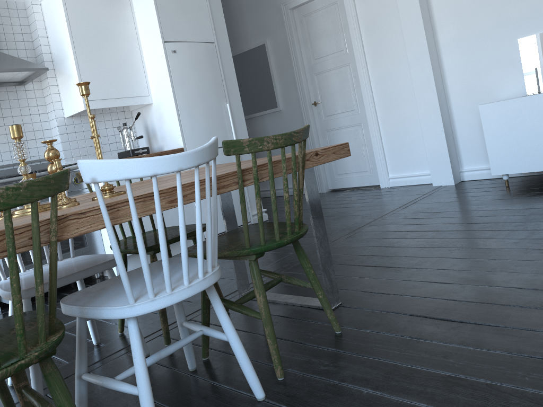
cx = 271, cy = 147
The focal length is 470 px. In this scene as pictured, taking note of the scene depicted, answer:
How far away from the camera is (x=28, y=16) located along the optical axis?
4.05 meters

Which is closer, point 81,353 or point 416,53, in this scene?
point 81,353

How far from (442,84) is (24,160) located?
4.08 metres

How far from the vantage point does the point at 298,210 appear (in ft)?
5.67

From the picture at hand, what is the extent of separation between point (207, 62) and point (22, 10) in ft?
5.37

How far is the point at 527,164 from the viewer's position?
379cm

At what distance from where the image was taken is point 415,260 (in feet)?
8.30

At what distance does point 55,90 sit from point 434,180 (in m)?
3.66

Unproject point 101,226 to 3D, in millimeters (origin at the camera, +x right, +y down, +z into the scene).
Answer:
(-443, 204, 1218)

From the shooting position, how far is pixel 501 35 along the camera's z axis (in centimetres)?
428

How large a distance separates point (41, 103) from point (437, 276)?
3.48 meters

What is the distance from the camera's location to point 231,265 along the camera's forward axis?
3.20 m

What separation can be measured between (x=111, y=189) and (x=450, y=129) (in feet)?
12.7

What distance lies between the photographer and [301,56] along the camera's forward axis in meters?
5.91

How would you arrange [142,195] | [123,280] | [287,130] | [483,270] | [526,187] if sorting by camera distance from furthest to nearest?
[287,130] → [526,187] → [483,270] → [142,195] → [123,280]

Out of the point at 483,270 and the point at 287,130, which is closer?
the point at 483,270

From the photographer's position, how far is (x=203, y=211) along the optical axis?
4.10m

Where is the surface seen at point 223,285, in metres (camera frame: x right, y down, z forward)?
(-0.29, 0.82, 2.79)

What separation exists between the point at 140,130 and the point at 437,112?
114 inches

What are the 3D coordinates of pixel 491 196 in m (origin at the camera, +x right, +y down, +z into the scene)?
(1.76, 0.39, 3.73)

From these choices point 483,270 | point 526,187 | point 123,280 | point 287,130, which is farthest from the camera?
point 287,130

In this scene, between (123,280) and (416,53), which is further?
(416,53)

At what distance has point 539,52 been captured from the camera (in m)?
4.08
